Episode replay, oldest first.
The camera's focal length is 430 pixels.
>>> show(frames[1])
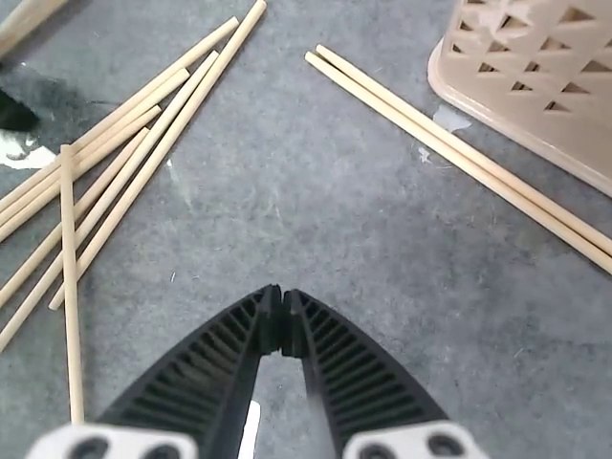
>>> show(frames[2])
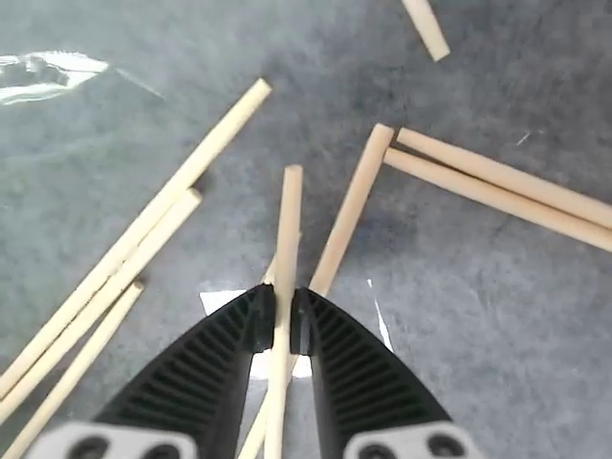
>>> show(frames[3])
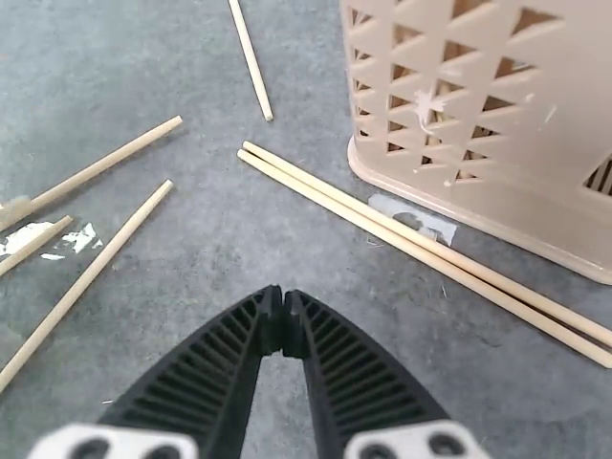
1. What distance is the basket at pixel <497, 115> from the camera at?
136 millimetres
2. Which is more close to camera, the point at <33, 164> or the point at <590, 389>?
The point at <590, 389>
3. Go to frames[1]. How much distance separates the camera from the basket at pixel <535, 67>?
161 millimetres
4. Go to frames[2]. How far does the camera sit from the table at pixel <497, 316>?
137 millimetres
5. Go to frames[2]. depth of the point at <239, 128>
133 millimetres
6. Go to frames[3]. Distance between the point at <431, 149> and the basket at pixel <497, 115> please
37 millimetres
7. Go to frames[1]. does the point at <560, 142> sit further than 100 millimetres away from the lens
Yes
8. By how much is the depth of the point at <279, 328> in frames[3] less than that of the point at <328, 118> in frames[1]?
103 millimetres
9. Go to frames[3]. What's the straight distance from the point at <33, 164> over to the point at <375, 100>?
205 millimetres
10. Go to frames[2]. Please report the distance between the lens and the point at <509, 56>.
117 millimetres
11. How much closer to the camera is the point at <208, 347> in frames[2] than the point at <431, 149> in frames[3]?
71 millimetres
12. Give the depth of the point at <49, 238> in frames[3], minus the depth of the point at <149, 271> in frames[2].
81 millimetres
